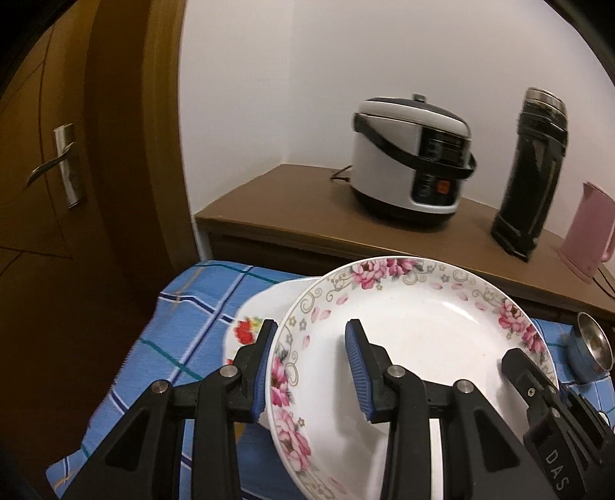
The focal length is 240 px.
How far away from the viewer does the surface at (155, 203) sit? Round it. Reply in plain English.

It's about 0.27m away.

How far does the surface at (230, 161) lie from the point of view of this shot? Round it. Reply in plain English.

That's 0.42m.

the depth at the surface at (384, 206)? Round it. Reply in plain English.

Estimated at 0.35m.

